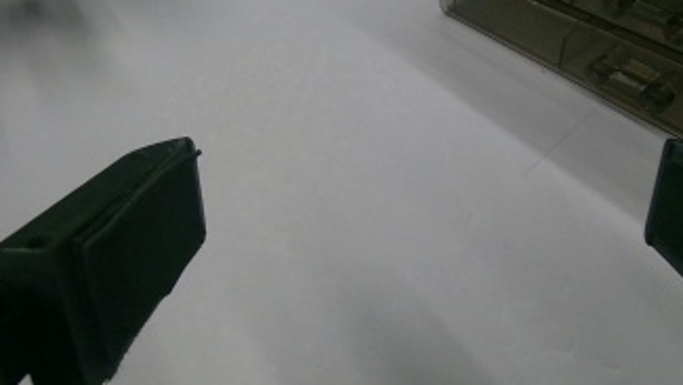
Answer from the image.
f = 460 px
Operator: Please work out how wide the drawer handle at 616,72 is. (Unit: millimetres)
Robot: 13mm
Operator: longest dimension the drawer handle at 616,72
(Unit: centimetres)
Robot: 3.4cm
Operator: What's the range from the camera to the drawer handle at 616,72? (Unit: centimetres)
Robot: 19.2cm
